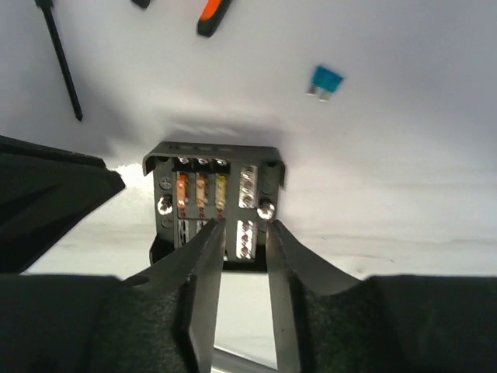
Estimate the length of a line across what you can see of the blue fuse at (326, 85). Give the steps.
Actual span ≈ 1.7 cm
Edges: (312, 78), (335, 90)
Span in pixels = √((335 − 312)² + (90 − 78)²) = 26 px
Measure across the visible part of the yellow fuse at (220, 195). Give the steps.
Actual span ≈ 2.5 cm
Edges: (220, 210), (221, 175)
Span in pixels = √((221 − 220)² + (210 − 175)²) = 35 px
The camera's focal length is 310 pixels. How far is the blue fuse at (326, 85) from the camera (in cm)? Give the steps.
Distance = focal length × actual span / span in pixels = 310 × 1.7 / 26 = 20.3 cm
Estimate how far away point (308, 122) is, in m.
0.214
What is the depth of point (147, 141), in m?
0.217
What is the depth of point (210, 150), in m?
0.204
